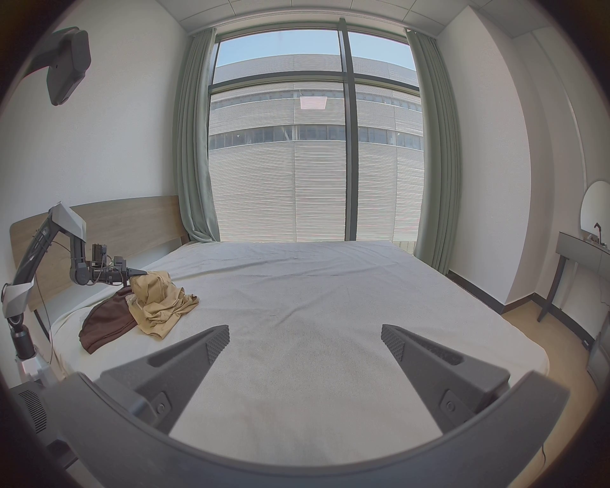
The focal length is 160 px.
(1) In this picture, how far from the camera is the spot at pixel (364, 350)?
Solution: Approximately 1.2 feet
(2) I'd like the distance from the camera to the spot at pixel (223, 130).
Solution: Approximately 4.4 feet
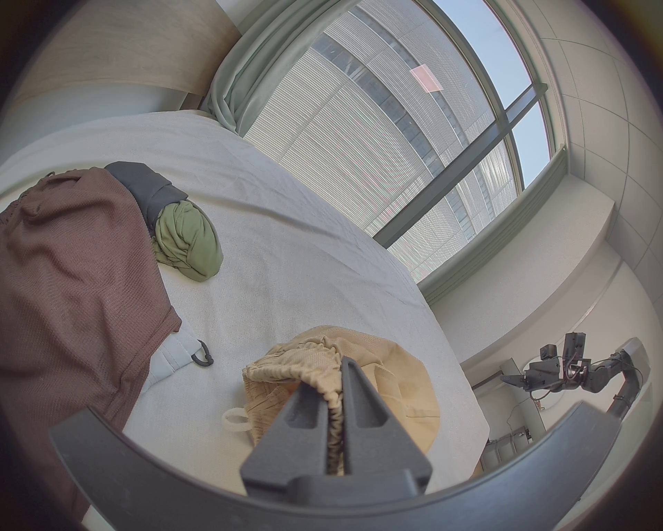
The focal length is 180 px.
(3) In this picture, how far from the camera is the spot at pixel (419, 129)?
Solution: Approximately 3.3 feet
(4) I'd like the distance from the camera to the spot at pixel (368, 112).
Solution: Approximately 3.0 feet
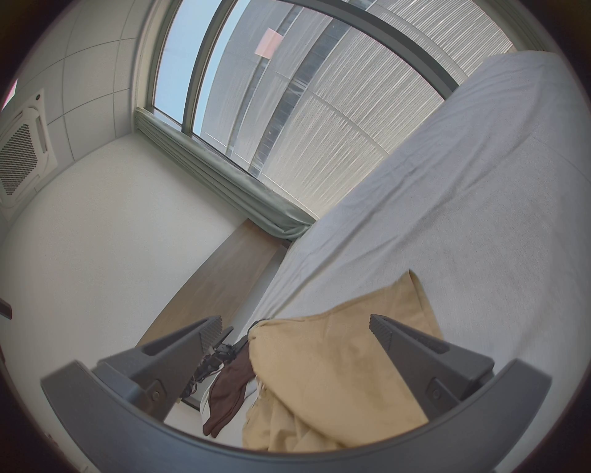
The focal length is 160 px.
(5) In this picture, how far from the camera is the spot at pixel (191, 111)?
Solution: Approximately 3.8 feet
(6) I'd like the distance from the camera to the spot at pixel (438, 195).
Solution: Approximately 0.9 feet
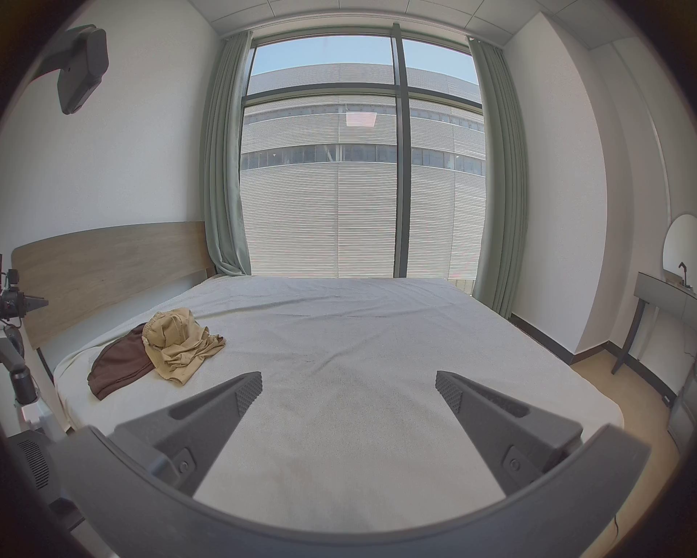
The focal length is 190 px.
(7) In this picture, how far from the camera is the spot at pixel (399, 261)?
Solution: Approximately 4.9 feet
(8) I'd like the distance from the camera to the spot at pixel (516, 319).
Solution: Approximately 4.5 feet
